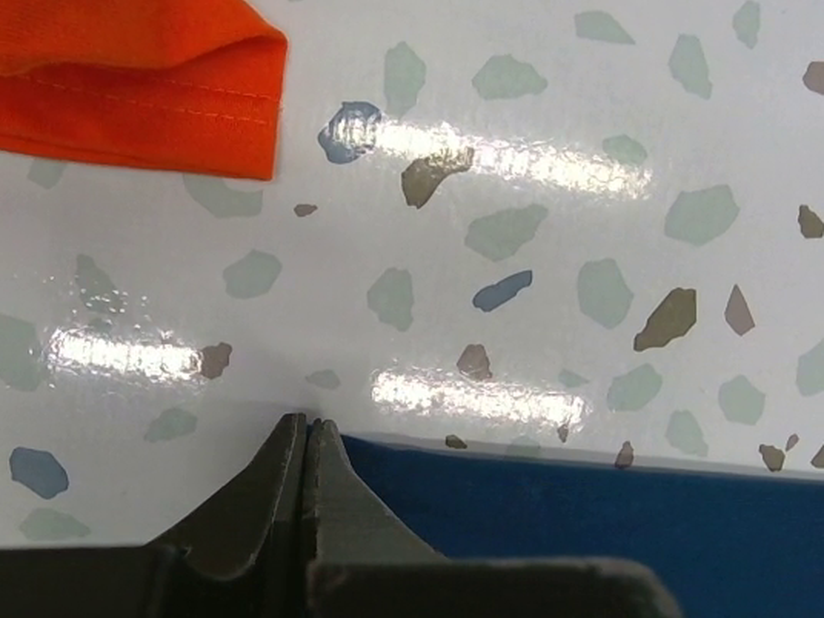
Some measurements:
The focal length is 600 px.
How far are the tips of the gripper jaws from the orange cloth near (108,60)? Answer in centimetres. A rough figure will do. Number only.
=> 9
